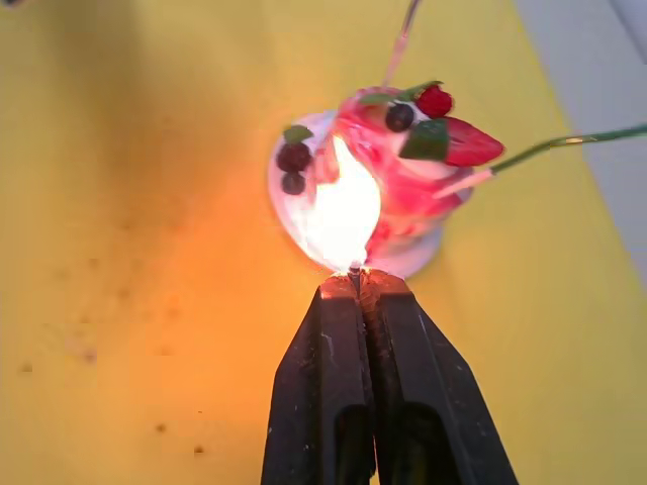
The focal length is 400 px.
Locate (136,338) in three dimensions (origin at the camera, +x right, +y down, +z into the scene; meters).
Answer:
(-0.087, 0.046, 0.185)

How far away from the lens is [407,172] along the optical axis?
7.80 inches

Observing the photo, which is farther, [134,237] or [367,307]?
[134,237]

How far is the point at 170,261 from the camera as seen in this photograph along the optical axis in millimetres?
202

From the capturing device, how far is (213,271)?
0.209 meters

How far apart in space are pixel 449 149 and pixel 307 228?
0.088 metres

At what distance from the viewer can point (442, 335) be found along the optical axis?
0.239ft

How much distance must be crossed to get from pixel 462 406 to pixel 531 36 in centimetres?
49.7

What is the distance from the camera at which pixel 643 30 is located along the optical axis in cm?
55.3

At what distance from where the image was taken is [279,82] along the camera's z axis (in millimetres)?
271

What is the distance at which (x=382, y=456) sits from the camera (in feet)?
0.215

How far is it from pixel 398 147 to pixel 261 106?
0.108 metres

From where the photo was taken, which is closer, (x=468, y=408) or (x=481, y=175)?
(x=468, y=408)

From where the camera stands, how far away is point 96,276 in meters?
0.188

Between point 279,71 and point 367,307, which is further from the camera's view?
point 279,71

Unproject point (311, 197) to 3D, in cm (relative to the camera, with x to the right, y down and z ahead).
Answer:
(-0.6, -2.5, 22.6)

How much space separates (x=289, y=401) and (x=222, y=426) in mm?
142
